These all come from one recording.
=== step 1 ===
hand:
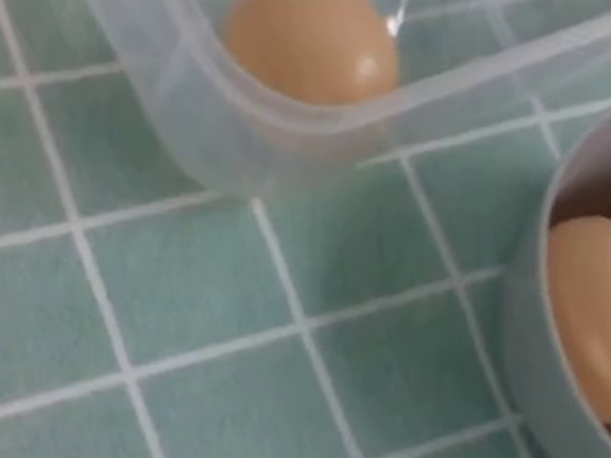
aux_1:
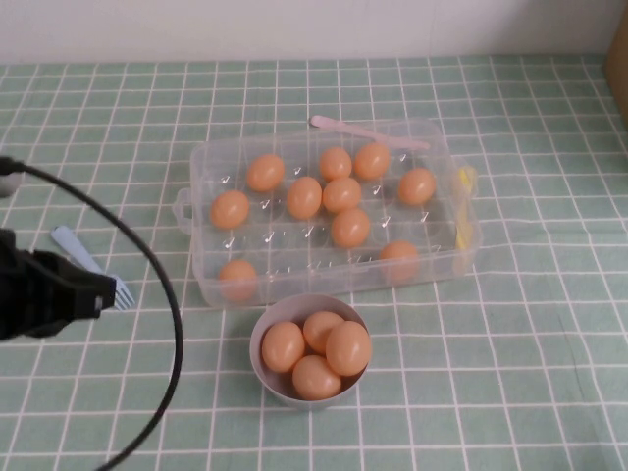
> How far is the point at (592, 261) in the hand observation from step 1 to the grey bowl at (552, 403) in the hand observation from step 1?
Roughly 0.04 m
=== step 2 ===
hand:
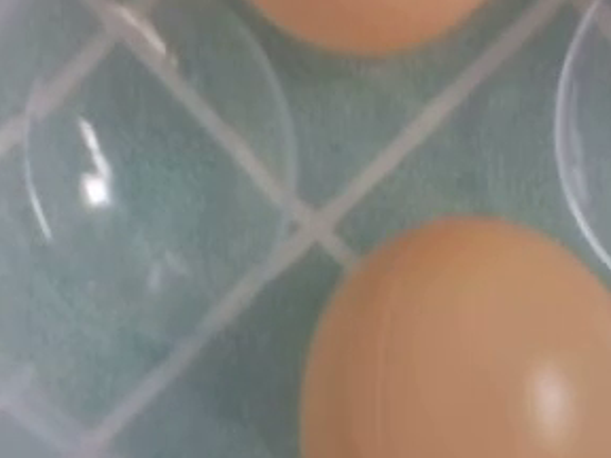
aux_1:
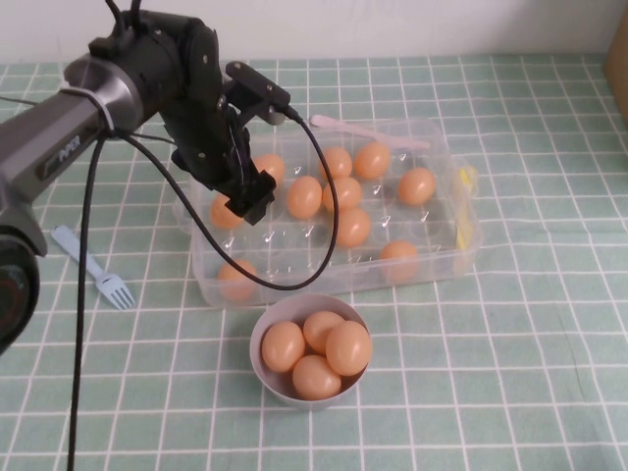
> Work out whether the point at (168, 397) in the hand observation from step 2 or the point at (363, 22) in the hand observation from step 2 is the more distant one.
The point at (168, 397) in the hand observation from step 2
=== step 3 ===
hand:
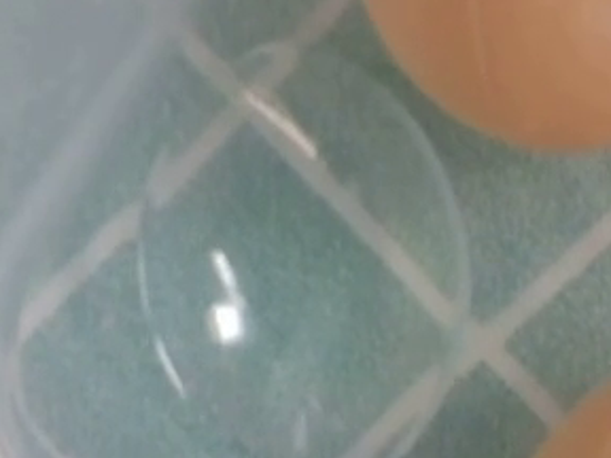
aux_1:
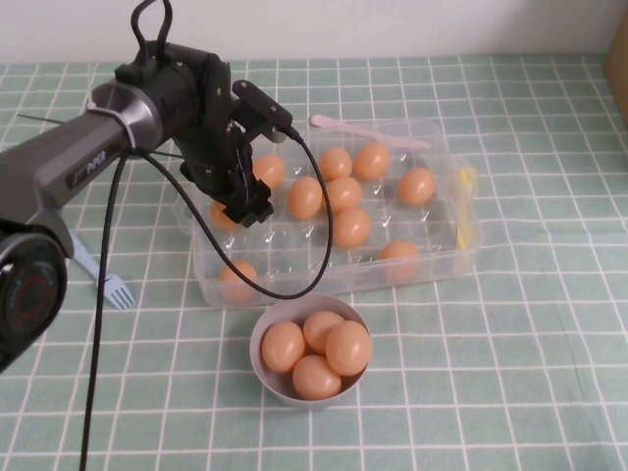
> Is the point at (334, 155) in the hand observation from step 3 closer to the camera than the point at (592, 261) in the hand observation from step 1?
Yes
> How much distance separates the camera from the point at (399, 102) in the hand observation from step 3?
Roughly 0.14 m
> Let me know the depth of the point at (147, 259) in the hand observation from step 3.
Roughly 0.15 m
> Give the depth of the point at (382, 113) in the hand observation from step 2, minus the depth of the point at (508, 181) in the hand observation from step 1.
-0.18 m
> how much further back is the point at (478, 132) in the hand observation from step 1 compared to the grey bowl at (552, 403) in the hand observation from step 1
Roughly 0.05 m
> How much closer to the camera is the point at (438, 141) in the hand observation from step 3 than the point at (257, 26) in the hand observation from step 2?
0.03 m
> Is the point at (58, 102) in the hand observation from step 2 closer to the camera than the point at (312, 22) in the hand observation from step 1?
Yes
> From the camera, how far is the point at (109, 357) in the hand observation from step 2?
Roughly 0.17 m
